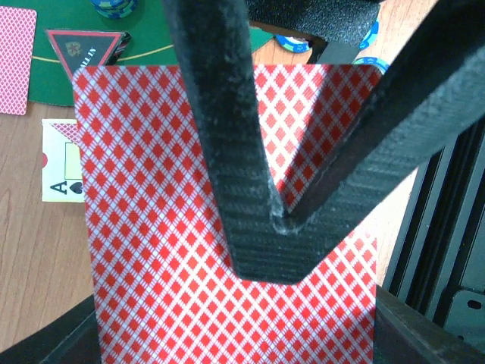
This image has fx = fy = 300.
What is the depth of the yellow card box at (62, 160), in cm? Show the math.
True size ≈ 6.3 cm
Edges: (62, 119), (62, 201)
Size in the image = 201 - 119 = 82 px
Depth = focal length · true size / size in the image = 300 · 6.3 / 82 = 23.0 cm
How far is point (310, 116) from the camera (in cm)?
6.1
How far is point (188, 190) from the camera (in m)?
0.06
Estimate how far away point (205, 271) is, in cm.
6.4
